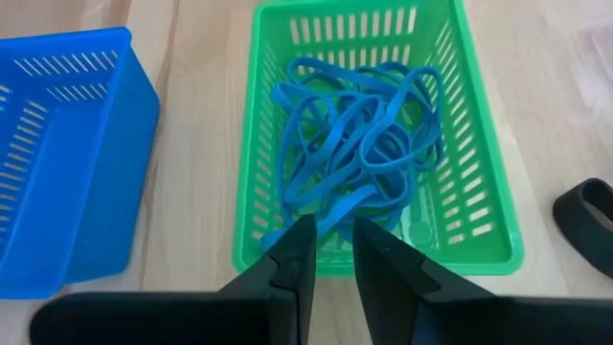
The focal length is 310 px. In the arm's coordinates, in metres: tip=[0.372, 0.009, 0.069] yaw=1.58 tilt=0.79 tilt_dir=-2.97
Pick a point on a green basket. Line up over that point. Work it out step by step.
Green basket: pixel (358, 33)
Spot straight below the gripper: (347, 255)
Error right in the picture ≈ 0.015 m
Error up in the picture ≈ 0.129 m
Picture right, in the arm's axes = (cos(yaw), sin(yaw)) = (cos(1.58), sin(1.58)) = (-0.009, 1.000)
Picture up, in the arm's axes = (-sin(yaw), cos(yaw)) = (-1.000, -0.009)
Move = error right × picture right + error up × picture up = 0.015 × (-0.009, 1.000) + 0.129 × (-1.000, -0.009) = (-0.129, 0.014) m
Goal = tip + move = (0.372, 0.009) + (-0.129, 0.014) = (0.243, 0.023) m
Distance to move = √((-0.129)² + 0.014²) = 0.130 m
Lined up before the move (within 0.02 m)? 0.130 ≥ 0.02, so no
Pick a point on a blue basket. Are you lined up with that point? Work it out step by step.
Blue basket: pixel (79, 103)
Spot straight below the gripper: (347, 255)
Error right in the picture ≈ -0.197 m
Error up in the picture ≈ 0.117 m
Picture right, in the arm's axes = (cos(yaw), sin(yaw)) = (cos(1.58), sin(1.58)) = (-0.009, 1.000)
Picture up, in the arm's axes = (-sin(yaw), cos(yaw)) = (-1.000, -0.009)
Move = error right × picture right + error up × picture up = -0.197 × (-0.009, 1.000) + 0.117 × (-1.000, -0.009) = (-0.115, -0.198) m
Goal = tip + move = (0.372, 0.009) + (-0.115, -0.198) = (0.257, -0.189) m
Distance to move = √((-0.115)² + (-0.198)²) = 0.229 m
Lined up (within 0.02 m)? 0.229 ≥ 0.02, so no
